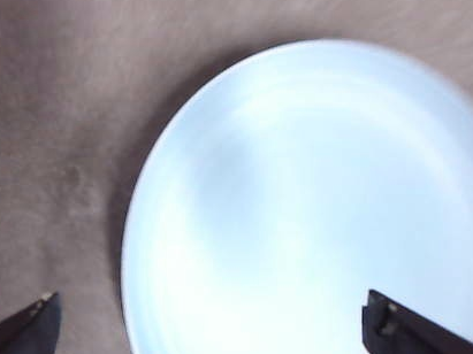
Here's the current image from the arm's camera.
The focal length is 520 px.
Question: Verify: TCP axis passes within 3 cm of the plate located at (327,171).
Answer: no

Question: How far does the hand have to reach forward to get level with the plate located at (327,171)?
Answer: about 12.5 cm

